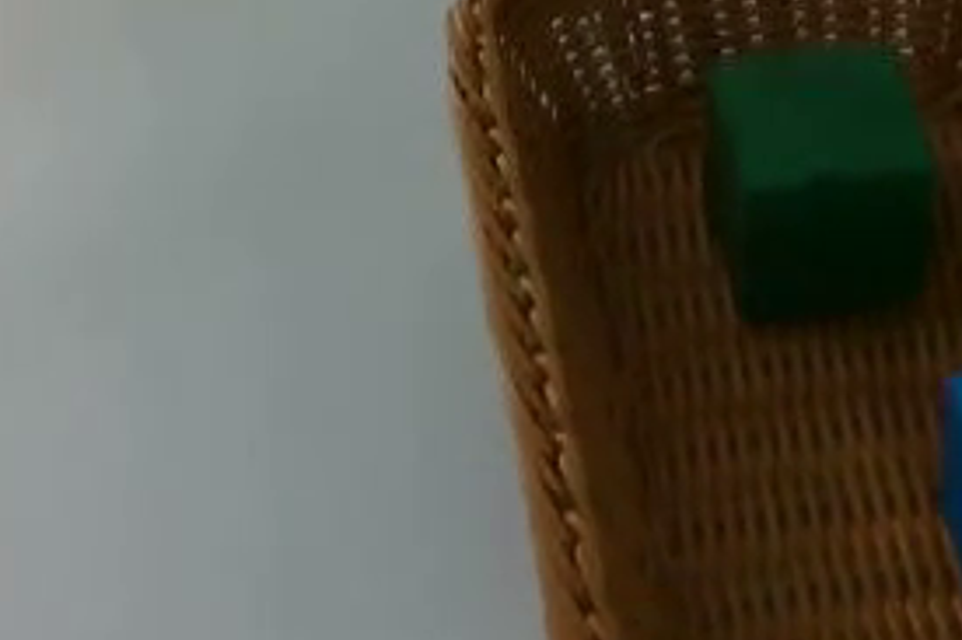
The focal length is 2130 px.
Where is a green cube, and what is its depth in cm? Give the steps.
Position in the image: (816, 148)
Opposite edges: (820, 47), (820, 316)
Size in pixels = 316 - 47 = 269 px
Actual size: about 7.0 cm
Depth = focal length * actual size / size in pixels = 2130 * 7.0 / 269 = 55.4 cm
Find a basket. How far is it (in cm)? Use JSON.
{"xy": [732, 480], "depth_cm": 52.9}
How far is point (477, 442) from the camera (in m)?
0.552
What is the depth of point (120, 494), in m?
0.547
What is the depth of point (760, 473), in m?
0.529
